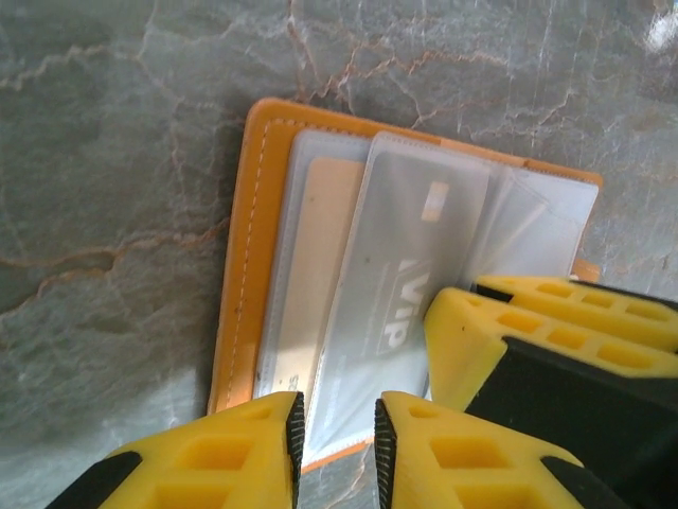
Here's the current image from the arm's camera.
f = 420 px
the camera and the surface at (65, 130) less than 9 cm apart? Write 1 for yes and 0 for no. 1
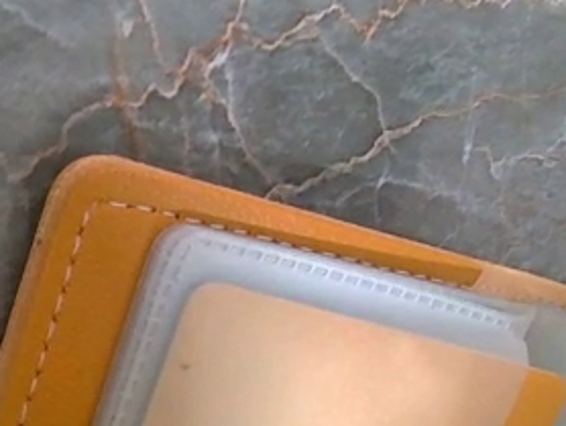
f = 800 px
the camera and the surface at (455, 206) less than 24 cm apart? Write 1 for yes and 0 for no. 1
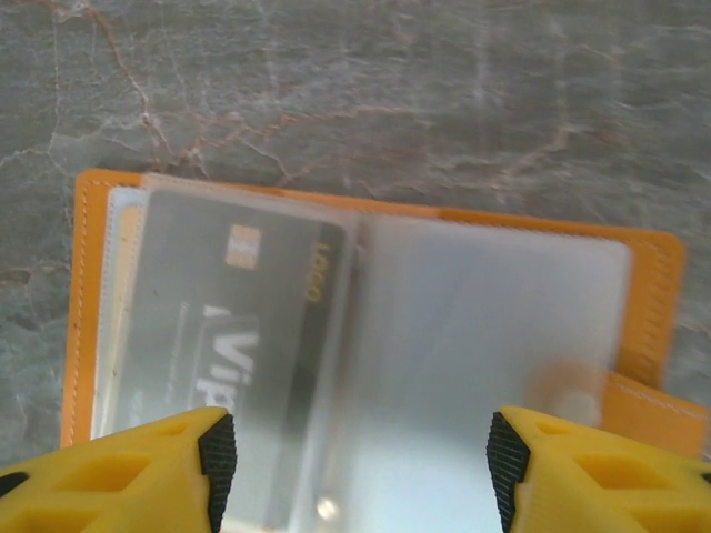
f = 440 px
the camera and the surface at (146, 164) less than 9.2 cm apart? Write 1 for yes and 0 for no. 0
